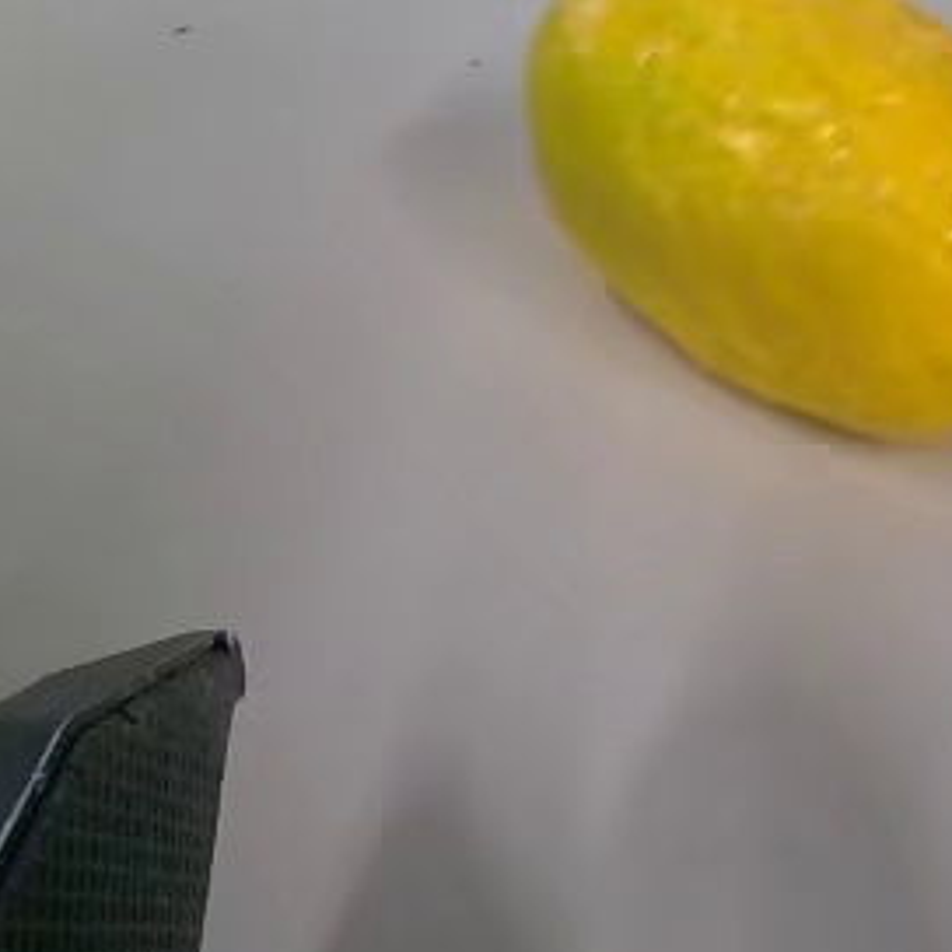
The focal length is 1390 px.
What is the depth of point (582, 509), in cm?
16.0
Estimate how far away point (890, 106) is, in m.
0.148
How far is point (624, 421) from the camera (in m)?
0.171
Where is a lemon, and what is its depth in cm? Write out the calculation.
Location: (824, 183)
Endpoints: (701, 363), (937, 20)
Apparent span = √((937 - 701)² + (363 - 20)²) = 416 px
Actual span ≈ 4.7 cm
Depth = focal length · actual span / apparent span = 1390 · 4.7 / 416 = 15.7 cm
